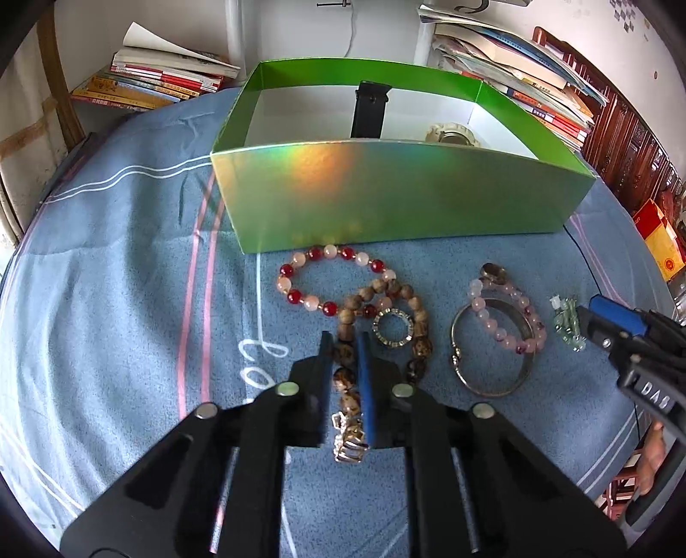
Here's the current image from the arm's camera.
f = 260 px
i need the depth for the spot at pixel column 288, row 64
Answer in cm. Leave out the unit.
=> 20.9
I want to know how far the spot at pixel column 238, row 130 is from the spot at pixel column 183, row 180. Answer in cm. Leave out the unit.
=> 9.8
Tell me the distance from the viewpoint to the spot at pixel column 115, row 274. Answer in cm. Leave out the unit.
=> 13.9
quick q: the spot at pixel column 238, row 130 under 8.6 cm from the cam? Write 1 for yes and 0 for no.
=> 0
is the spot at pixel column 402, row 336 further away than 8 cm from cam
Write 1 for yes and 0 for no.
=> 1
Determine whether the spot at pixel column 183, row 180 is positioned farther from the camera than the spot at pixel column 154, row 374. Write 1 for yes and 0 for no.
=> 1
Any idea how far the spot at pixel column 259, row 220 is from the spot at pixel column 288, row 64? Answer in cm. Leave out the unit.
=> 20.5
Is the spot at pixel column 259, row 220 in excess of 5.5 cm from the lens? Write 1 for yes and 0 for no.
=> 1
